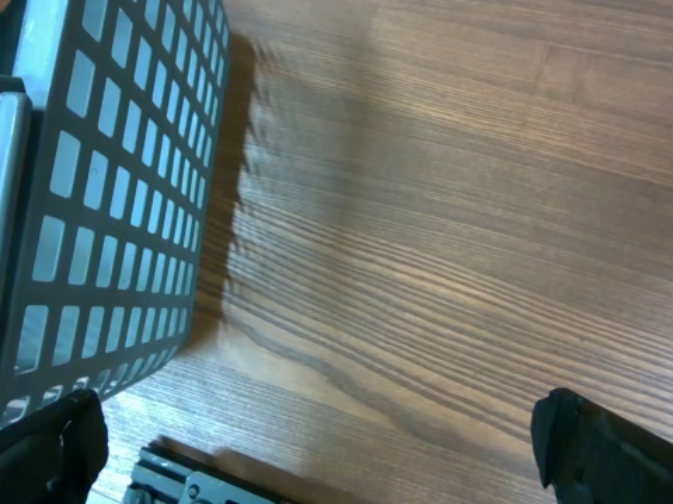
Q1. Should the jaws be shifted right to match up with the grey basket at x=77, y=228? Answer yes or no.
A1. no

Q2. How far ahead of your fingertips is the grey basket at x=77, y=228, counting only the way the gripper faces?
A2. 5 in

